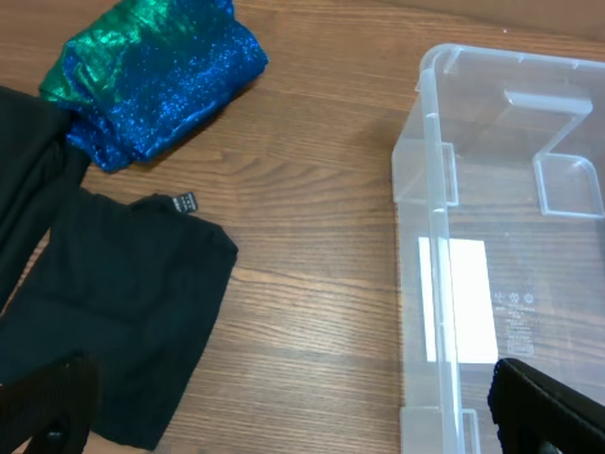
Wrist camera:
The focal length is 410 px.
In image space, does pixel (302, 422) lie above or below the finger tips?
Below.
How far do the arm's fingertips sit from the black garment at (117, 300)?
31.3cm.
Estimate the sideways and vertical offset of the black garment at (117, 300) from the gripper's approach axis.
15.8cm left; 14.7cm down.
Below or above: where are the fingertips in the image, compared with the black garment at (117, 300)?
Below.
